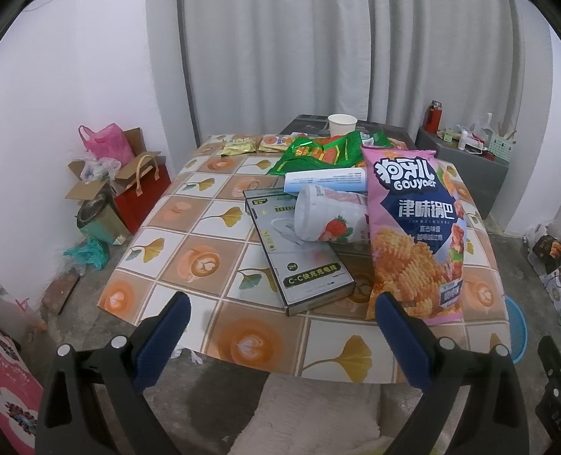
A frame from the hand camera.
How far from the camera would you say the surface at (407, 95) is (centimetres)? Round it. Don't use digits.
ninety-three centimetres
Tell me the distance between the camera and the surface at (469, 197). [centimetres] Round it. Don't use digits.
forty centimetres
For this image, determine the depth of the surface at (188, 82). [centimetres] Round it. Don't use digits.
one hundred six centimetres
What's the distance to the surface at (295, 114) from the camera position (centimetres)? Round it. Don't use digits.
one hundred fourteen centimetres
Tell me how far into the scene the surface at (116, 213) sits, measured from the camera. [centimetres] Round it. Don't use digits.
ninety-nine centimetres
